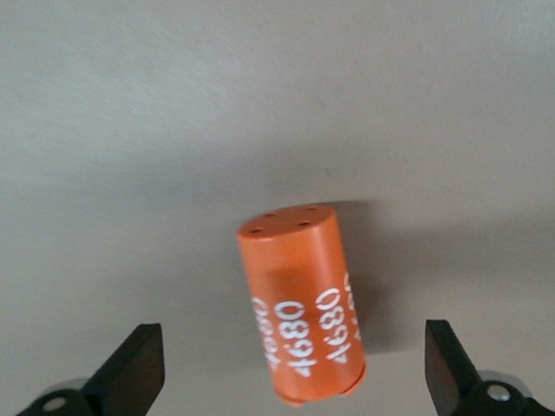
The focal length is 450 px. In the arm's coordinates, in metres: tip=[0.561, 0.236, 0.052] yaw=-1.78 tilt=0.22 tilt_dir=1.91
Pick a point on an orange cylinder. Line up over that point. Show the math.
Orange cylinder: pixel (299, 309)
Spot straight below the gripper: (312, 297)
Offset right in the image ≈ -0.005 m
Offset up in the image ≈ -0.006 m
Image right, in the arm's axes = (cos(yaw), sin(yaw)) = (cos(-1.78), sin(-1.78)) = (-0.208, -0.978)
Image up, in the arm's axes = (-sin(yaw), cos(yaw)) = (0.978, -0.208)
Move = offset right × image right + offset up × image up = -0.005 × (-0.208, -0.978) + (-0.006) × (0.978, -0.208) = (-0.005, 0.006) m
Goal = tip + move = (0.561, 0.236) + (-0.005, 0.006) = (0.556, 0.242) m
Distance to move = √((-0.005)² + 0.006²) = 0.008 m
Lined up to begin with (within 0.02 m)? 0.008 < 0.02, so yes
